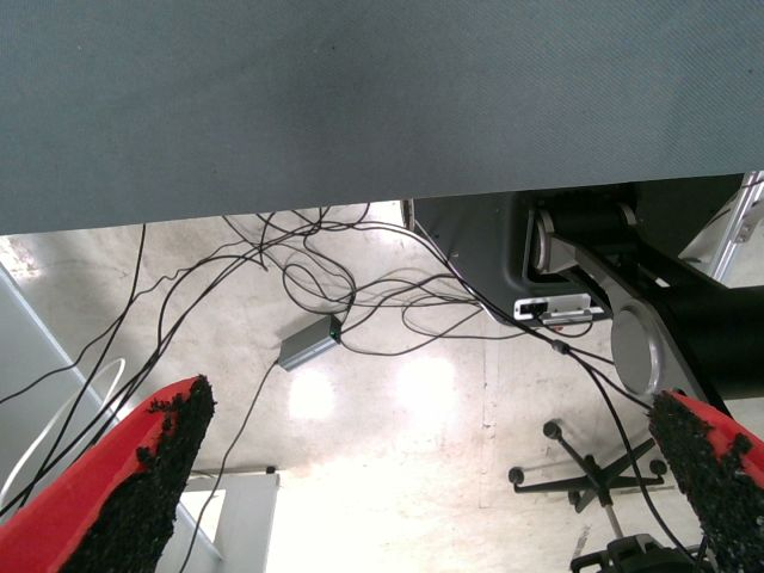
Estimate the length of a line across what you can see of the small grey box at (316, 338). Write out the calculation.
Real size ≈ 21.4 cm
Endpoints: (279, 359), (341, 325)
Size in the image = sqrt((341 - 279)^2 + (359 - 325)^2) = 71 px
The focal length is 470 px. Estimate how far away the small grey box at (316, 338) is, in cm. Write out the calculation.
Depth = focal length * real size / size in the image = 470 * 21.4 / 71 = 141.7 cm
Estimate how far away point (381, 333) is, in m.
1.48
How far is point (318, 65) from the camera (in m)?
0.17
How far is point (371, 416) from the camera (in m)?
1.74
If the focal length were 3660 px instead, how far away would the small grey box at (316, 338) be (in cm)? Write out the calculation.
Depth = focal length * real size / size in the image = 3660 * 21.4 / 71 = 1103.2 cm
